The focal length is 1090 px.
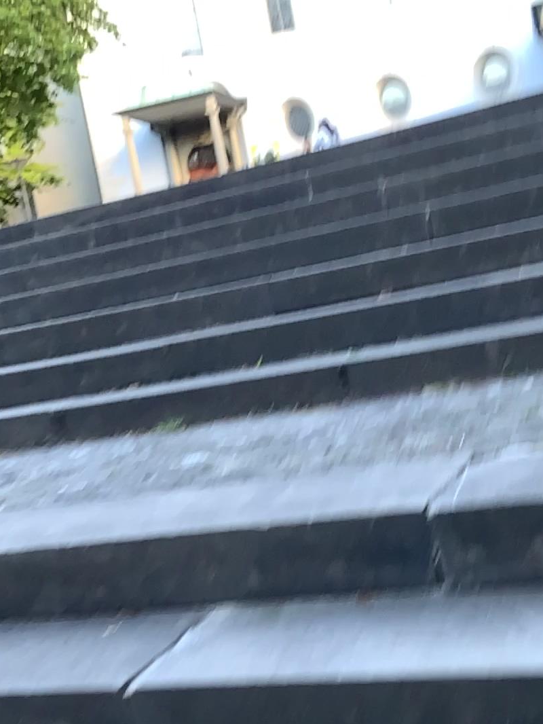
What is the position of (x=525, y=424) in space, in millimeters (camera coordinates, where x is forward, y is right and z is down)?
(2615, 614, 152)

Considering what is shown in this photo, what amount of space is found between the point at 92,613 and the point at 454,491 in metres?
0.73

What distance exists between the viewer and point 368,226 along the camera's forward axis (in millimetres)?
4612

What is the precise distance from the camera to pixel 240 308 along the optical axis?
431 centimetres

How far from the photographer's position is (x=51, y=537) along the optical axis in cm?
224

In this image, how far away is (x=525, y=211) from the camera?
4153mm

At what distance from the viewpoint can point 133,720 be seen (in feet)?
5.40

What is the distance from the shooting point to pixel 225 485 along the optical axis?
2470mm

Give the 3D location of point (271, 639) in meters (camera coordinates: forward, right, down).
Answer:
(1.79, 0.00, 0.46)

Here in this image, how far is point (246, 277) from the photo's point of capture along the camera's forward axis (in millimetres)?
4537

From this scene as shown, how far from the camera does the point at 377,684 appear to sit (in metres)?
1.54

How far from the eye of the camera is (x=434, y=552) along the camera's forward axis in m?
1.77

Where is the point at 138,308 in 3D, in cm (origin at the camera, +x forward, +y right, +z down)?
(467, -57, -23)
